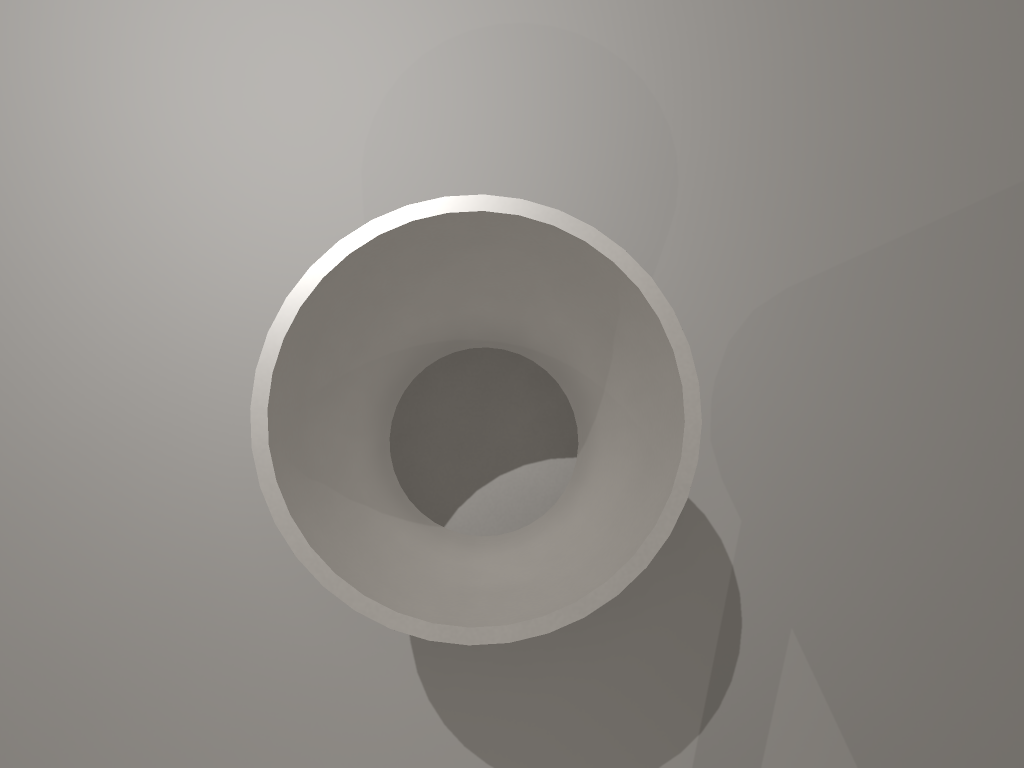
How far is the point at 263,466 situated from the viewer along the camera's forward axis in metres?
0.195

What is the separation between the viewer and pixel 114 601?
0.958ft

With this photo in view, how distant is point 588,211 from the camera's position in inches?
11.94

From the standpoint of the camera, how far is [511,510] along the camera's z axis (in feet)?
0.956

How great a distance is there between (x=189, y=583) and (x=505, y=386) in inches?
3.82

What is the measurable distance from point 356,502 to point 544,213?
3.12 inches

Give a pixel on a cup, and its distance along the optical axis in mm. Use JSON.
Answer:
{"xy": [475, 419], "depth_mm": 293}

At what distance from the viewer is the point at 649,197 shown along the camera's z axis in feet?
0.997

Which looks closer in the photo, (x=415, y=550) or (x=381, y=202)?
(x=415, y=550)

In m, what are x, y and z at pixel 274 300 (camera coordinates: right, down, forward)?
(-0.063, -0.022, 0.300)

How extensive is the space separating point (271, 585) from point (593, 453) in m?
0.092

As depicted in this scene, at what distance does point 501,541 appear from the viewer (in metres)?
0.280

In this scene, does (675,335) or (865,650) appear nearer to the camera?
(675,335)

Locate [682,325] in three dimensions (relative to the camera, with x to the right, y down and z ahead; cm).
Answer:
(4.6, -1.6, 30.1)

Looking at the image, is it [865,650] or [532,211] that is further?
[865,650]

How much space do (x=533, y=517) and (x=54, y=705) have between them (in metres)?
0.132

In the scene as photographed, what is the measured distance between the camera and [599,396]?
261 millimetres

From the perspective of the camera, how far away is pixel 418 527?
272 mm
